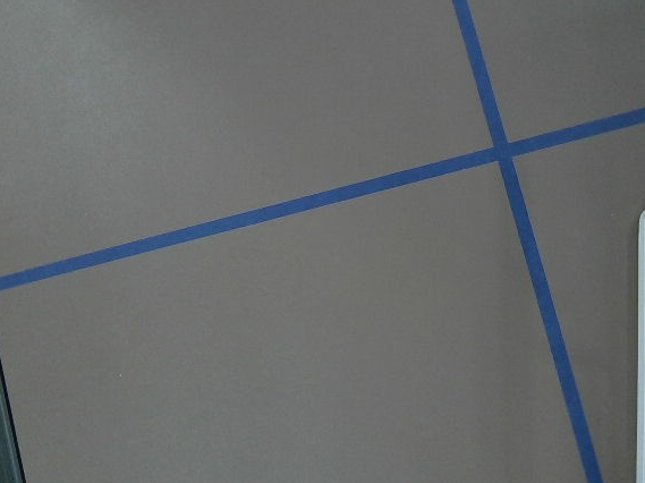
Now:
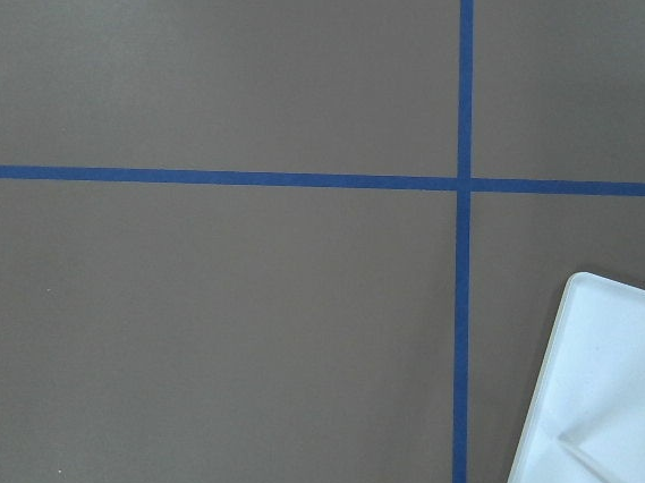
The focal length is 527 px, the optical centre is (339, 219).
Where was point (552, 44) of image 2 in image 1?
out of view
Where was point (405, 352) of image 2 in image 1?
[493, 338]
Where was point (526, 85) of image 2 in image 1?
[537, 31]
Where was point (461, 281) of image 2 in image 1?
[530, 251]
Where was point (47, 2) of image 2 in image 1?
[31, 93]
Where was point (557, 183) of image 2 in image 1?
[599, 121]
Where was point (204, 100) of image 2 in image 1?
[215, 144]
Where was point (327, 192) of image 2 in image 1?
[365, 200]
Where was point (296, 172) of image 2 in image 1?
[329, 189]
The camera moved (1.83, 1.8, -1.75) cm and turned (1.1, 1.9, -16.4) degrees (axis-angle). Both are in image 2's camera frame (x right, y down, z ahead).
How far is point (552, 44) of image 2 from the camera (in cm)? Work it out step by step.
In image 1: out of view, so can't triangulate
Depth ≈ 40.0 cm
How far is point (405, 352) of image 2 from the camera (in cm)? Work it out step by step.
In image 1: (493, 338)
Lens distortion: small
With the camera's turn undone = (493, 338) rotated by (-1.1, -1.9, 16.4) degrees = (434, 384)
Disparity in y = 384 - 352 = 32 px
Pixels from centre = 384 - 219 = 165 px
Depth = (focal length * move down - pixels from centre * move ahead) / disparity = (527 * 1.8 - 165 * (-1.75)) / 32 = (948.6 - (-288.75)) / 32 = 1237.35 / 32 = 38.7 cm
